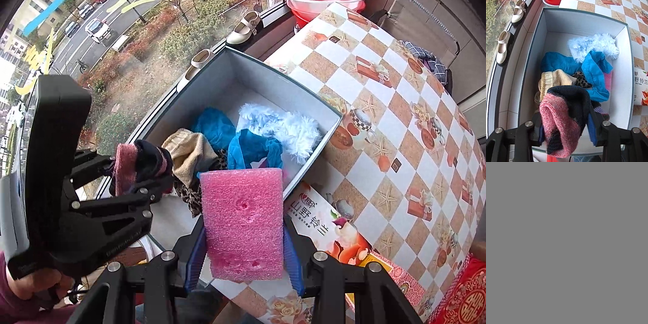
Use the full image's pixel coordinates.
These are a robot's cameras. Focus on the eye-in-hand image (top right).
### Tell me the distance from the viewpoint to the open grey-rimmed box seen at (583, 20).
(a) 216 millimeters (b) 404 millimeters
(a)

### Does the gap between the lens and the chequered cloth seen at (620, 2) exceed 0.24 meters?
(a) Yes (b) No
(a)

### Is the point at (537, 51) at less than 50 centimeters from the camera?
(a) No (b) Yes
(b)

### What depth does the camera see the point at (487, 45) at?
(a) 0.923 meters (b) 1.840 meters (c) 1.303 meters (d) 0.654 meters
(c)

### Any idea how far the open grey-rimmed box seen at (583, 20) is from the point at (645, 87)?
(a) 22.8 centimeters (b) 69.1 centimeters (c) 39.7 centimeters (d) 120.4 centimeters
(a)

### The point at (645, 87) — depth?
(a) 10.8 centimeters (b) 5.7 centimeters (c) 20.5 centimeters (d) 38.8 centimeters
(c)

